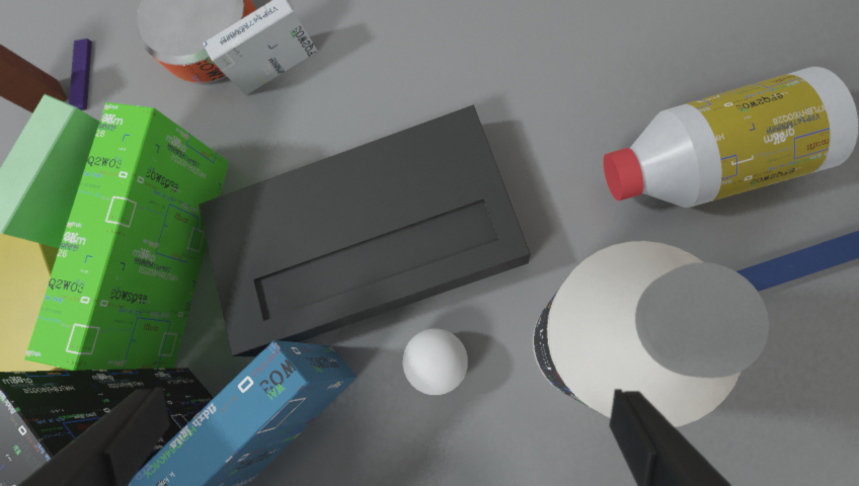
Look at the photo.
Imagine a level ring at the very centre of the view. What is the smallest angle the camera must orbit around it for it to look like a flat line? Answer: 75°
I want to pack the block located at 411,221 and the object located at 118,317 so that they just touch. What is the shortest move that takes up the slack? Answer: 0.6 centimeters
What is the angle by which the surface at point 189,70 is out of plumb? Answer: 0°
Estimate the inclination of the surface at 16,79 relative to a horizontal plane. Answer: 90°
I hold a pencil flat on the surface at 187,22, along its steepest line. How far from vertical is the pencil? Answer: 90°
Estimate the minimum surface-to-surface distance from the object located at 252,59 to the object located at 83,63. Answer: 12.7 centimeters
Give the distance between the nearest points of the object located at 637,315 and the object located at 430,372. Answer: 4.1 centimeters
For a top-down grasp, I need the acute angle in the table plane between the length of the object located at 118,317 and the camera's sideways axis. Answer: 80°
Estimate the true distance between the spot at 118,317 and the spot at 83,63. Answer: 24.5 centimeters
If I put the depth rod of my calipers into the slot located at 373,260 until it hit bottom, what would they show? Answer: 0.4 centimeters
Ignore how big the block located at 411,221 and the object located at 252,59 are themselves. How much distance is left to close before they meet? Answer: 8.7 centimeters
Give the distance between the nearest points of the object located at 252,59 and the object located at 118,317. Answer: 5.4 centimeters
